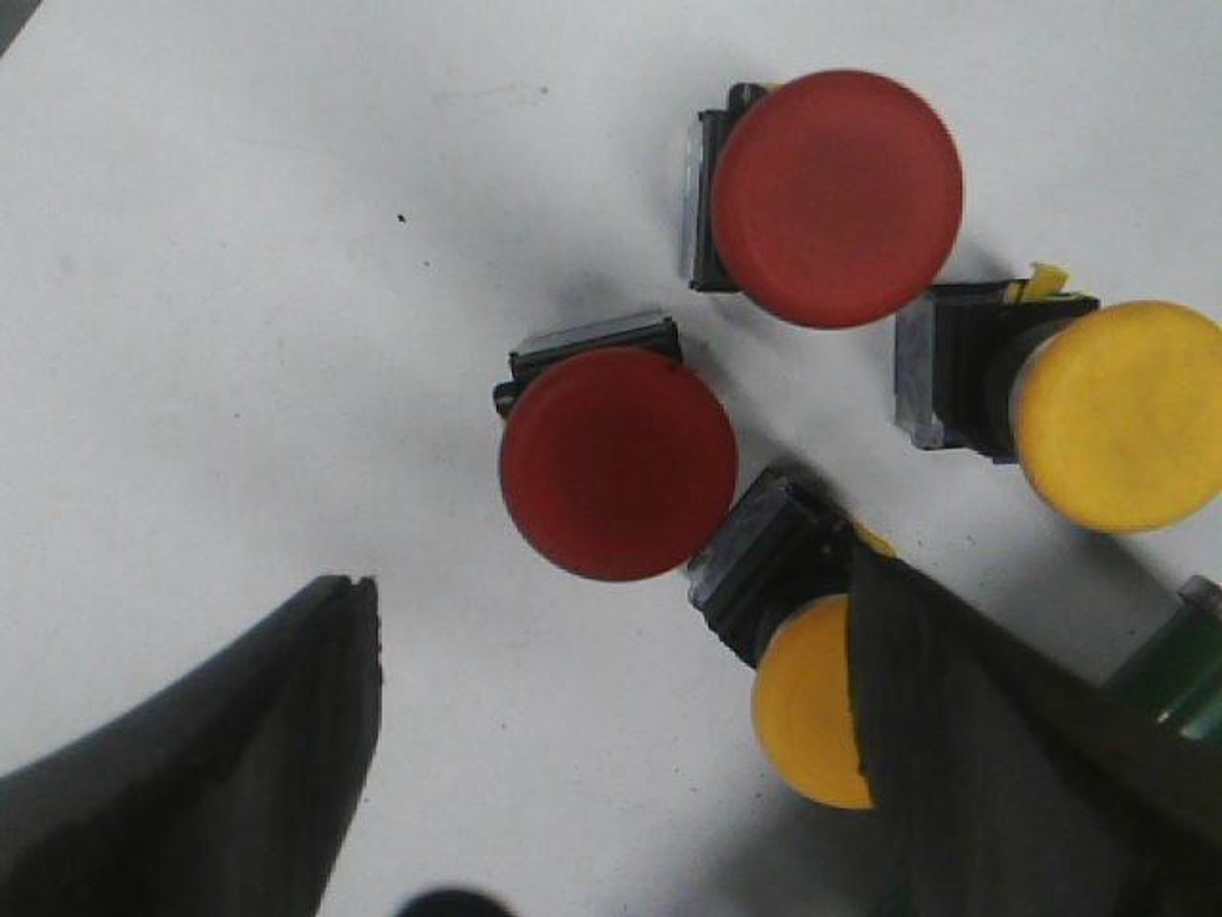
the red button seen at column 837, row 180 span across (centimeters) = 3.7
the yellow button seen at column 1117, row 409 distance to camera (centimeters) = 15.1
